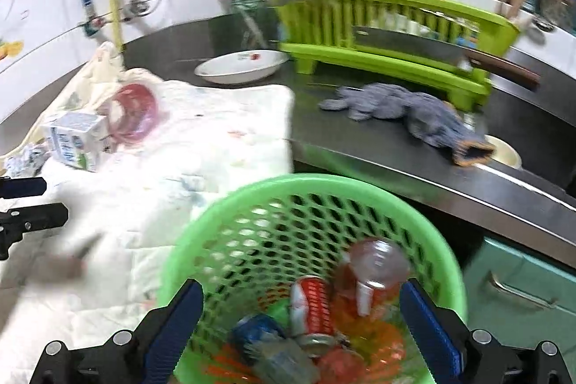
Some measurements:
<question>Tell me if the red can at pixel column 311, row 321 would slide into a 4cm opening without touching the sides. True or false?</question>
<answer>False.</answer>
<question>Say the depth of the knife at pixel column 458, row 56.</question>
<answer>Its depth is about 29.6cm.</answer>
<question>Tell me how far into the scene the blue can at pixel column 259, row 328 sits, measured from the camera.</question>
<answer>I'd estimate 30.0cm.</answer>
